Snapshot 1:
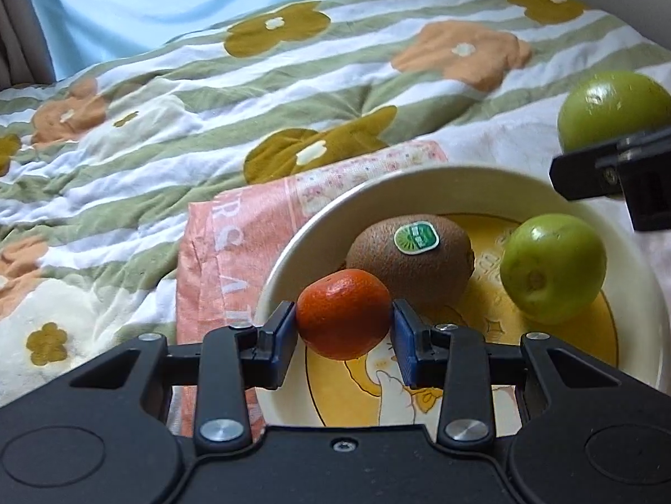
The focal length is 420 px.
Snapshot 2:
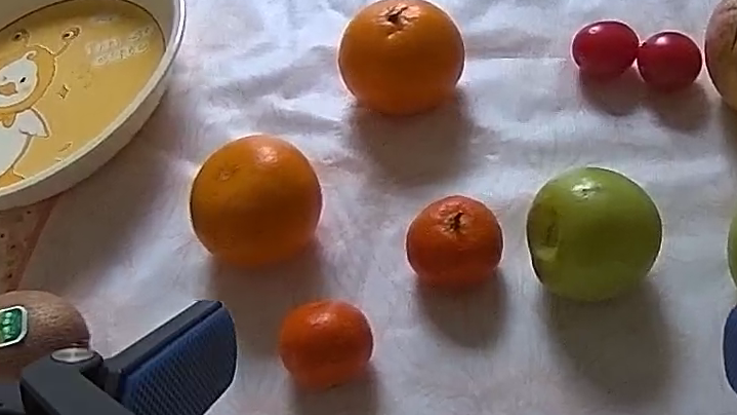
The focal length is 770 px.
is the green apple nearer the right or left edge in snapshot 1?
right

